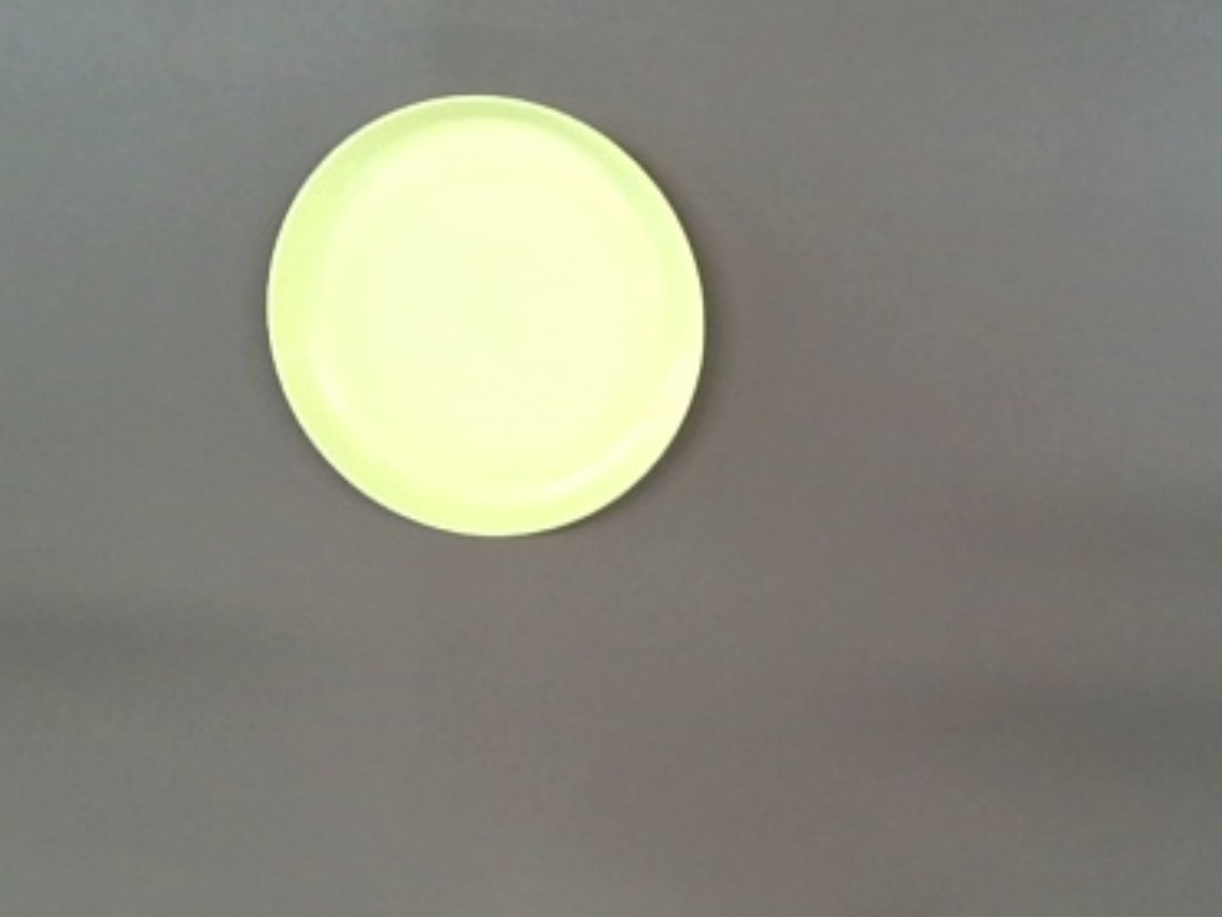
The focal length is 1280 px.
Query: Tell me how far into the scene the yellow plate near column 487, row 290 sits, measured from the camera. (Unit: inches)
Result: 21.5 in from the camera.
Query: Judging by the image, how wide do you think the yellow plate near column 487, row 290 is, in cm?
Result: I'd say 18.2 cm.
